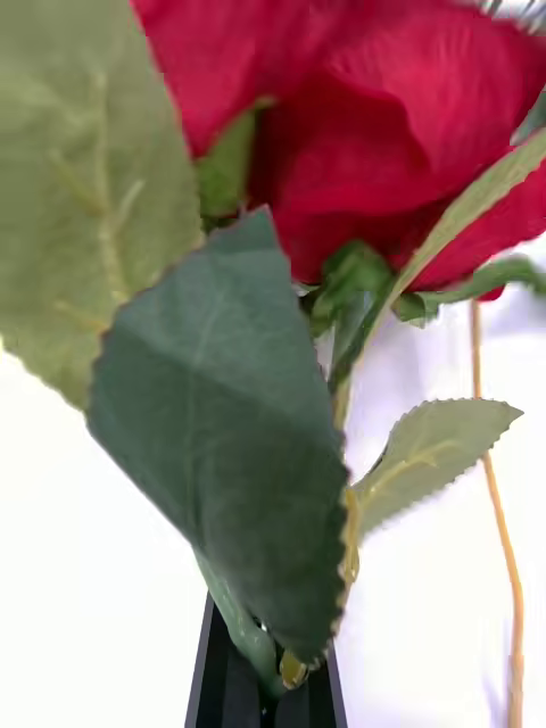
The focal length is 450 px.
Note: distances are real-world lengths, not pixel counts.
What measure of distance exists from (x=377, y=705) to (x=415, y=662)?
0.060ft

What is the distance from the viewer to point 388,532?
0.494 feet

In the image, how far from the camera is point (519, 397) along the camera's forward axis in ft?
0.559

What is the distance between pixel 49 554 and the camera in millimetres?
131

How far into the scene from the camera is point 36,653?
125 mm

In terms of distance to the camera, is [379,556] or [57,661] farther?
[379,556]

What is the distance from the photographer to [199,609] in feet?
0.444

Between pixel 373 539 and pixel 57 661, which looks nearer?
pixel 57 661

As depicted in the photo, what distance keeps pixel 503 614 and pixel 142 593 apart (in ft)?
0.404

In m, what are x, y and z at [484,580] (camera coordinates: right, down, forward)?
(0.075, 0.076, 0.155)

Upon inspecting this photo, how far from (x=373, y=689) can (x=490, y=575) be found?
5.6 centimetres

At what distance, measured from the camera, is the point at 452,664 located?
148 millimetres

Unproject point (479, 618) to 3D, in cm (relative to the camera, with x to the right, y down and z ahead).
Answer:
(7.2, 8.8, 15.2)

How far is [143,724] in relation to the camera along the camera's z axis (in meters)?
0.128

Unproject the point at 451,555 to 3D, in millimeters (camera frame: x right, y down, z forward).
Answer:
(63, 66, 153)

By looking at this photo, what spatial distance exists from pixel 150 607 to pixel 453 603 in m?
0.100

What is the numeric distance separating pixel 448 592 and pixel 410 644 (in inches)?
0.85

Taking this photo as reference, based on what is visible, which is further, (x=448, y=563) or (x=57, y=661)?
(x=448, y=563)

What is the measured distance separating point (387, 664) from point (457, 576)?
3.7 centimetres

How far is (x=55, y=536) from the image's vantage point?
0.434ft

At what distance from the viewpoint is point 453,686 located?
5.79 inches
